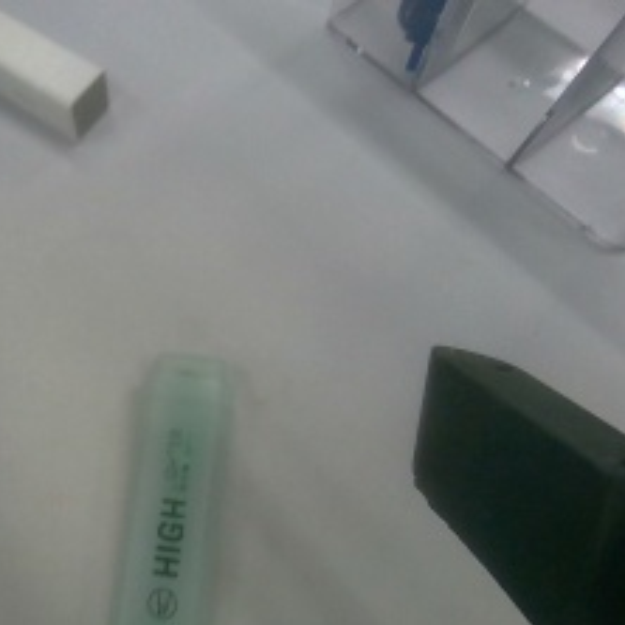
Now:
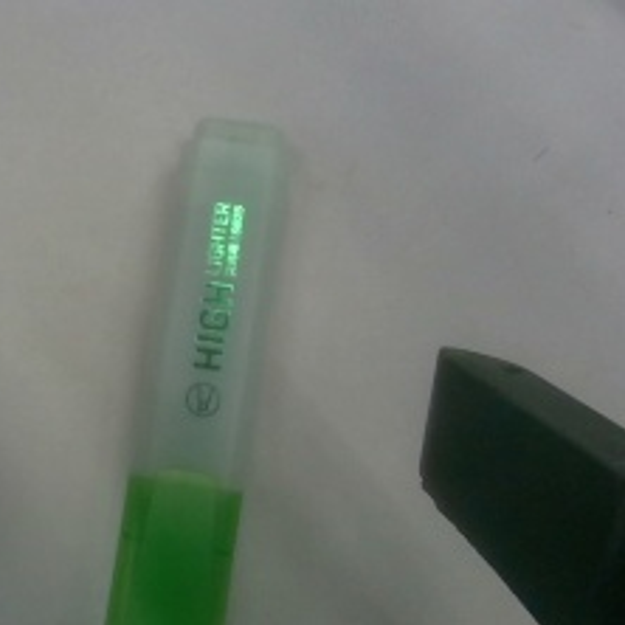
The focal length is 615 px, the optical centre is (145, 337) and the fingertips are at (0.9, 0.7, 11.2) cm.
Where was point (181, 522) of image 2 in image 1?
out of view
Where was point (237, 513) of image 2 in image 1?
out of view
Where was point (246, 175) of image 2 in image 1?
[195, 404]
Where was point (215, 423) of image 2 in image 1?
[173, 624]
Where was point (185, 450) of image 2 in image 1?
out of view
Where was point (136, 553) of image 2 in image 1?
out of view
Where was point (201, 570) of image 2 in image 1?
out of view
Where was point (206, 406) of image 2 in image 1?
[166, 610]
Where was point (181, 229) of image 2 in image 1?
[142, 449]
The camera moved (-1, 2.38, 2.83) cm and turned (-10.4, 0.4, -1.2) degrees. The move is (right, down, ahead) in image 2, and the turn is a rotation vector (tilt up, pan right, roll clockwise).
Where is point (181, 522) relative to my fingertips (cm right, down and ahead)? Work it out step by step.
Same point in image 1: out of view, so can't triangulate
Estimated depth ≈ 12.2 cm
Right of the camera = (x − centre x) × depth / focal length = (181 − 145) × 12.2 / 615 = 0.7 cm
Down from the camera = (y − centre y) × depth / focal length = (522 − 337) × 12.2 / 615 = 3.7 cm
From the fingertips = (right, down, depth) − fingertips = (0.7, 3.7, 12.2) − (0.9, 0.7, 11.2) = (-0.2, 3.0, 1.0) cm
Between the fingers? no
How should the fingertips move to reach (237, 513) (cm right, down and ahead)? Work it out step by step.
Same point in image 1: out of view, so can't triangulate
Estimated depth ≈ 12.6 cm
Right of the camera = (x − centre x) × depth / focal length = (237 − 145) × 12.6 / 615 = 1.9 cm
Down from the camera = (y − centre y) × depth / focal length = (513 − 337) × 12.6 / 615 = 3.6 cm
From the fingertips = (right, down, depth) − fingertips = (1.9, 3.6, 12.6) − (0.9, 0.7, 11.2) = (1.0, 2.9, 1.4) cm
Between the fingers? no
